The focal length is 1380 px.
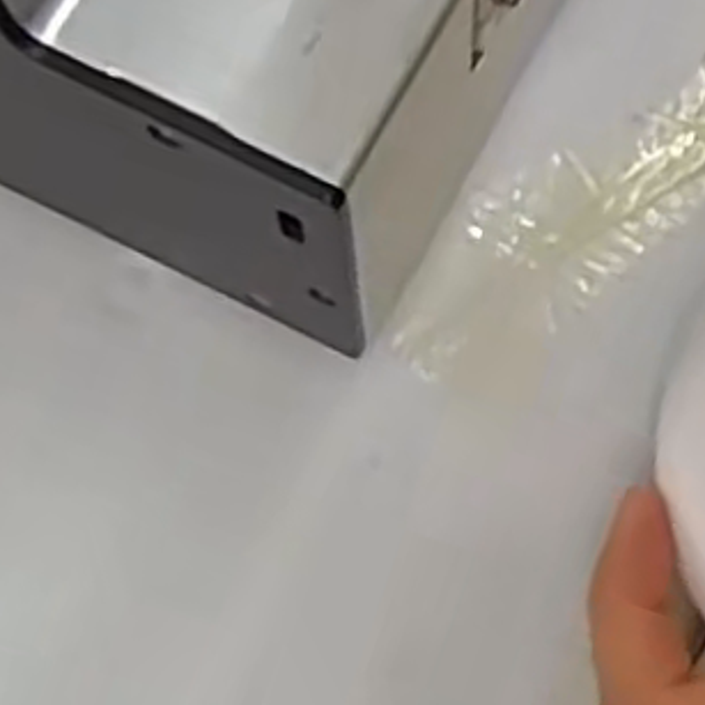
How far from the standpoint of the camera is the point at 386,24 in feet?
0.723

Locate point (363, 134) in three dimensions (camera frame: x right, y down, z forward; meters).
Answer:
(0.002, -0.033, 0.215)

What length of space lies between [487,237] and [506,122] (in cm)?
2.7

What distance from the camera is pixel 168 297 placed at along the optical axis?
0.287 meters

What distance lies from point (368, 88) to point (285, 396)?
0.265 feet

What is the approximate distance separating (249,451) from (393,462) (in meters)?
0.029

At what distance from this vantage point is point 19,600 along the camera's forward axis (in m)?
0.270

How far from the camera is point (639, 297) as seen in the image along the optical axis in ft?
0.925

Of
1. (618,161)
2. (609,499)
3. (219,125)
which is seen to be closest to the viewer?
(219,125)

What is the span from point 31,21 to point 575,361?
120 millimetres

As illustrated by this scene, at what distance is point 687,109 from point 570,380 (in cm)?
6.7

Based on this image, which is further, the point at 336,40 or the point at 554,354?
the point at 554,354

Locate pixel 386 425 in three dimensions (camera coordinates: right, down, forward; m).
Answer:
(0.007, 0.015, 0.276)

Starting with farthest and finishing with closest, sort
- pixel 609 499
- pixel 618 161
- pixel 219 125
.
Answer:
pixel 618 161 → pixel 609 499 → pixel 219 125

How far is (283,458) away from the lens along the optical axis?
276 millimetres

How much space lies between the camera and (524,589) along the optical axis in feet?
0.867

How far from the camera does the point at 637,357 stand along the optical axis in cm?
27.8

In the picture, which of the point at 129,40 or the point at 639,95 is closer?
the point at 129,40

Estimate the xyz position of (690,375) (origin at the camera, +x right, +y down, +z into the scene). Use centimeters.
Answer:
(6.5, 0.4, 26.4)

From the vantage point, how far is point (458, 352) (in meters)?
0.280

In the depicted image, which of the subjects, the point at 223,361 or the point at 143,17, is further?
the point at 223,361

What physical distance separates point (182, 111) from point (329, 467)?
84mm

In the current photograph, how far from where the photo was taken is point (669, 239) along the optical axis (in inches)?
11.33
